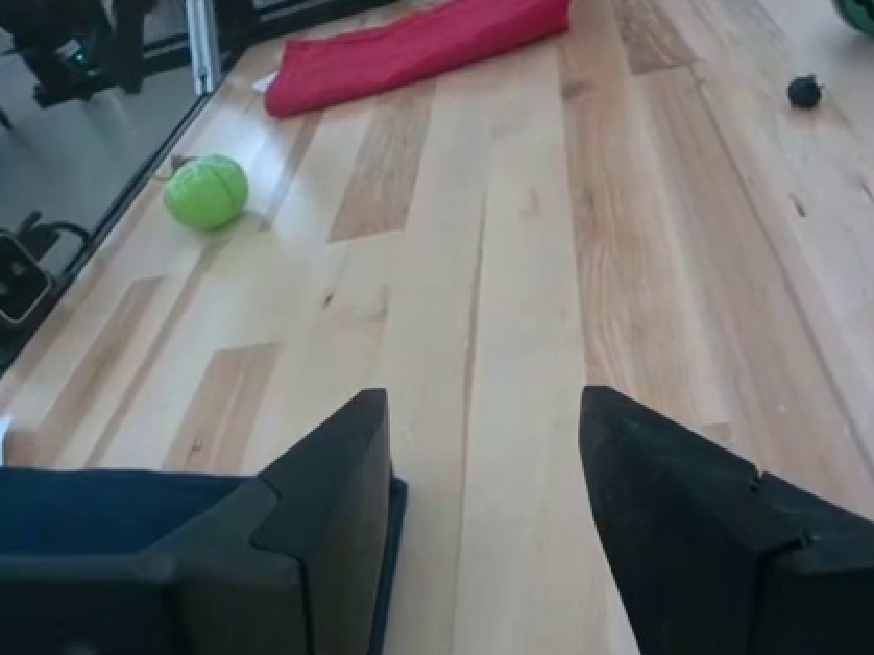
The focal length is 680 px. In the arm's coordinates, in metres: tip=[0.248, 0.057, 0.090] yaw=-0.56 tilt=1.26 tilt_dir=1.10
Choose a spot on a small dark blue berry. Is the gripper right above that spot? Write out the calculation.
Small dark blue berry: at (806, 90)
Where the gripper would land: below the picture
Error right in the picture ≈ 0.158 m
Error up in the picture ≈ 0.247 m
Picture right, in the arm's axes = (cos(yaw), sin(yaw)) = (cos(-0.56), sin(-0.56)) = (0.847, -0.531)
Picture up, in the arm's axes = (-sin(yaw), cos(yaw)) = (0.531, 0.847)
Move = error right · picture right + error up · picture up = 0.158 · (0.847, -0.531) + 0.247 · (0.531, 0.847) = (0.265, 0.125) m
Target = tip + move = (0.248, 0.057) + (0.265, 0.125) = (0.513, 0.182) m
Length of the move = √(0.265² + 0.125²) = 0.293 m
Lined up (within 0.02 m)? 0.293 ≥ 0.02, so no
